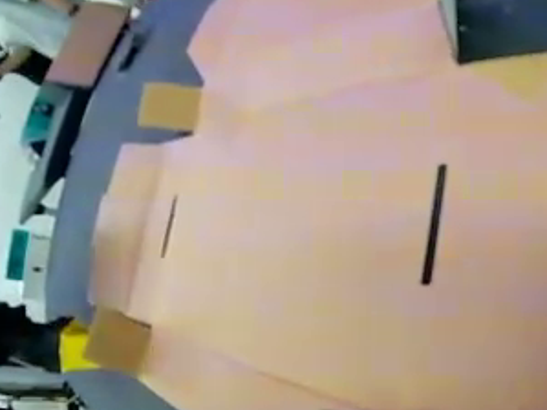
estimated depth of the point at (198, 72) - 12.7 inches
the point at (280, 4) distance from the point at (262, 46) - 1.6 inches
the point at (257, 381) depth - 6.3 inches
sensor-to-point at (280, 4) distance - 10.1 inches
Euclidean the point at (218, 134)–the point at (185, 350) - 5.3 inches
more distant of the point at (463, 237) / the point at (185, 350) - the point at (185, 350)
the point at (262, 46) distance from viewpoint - 9.9 inches
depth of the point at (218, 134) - 9.9 inches
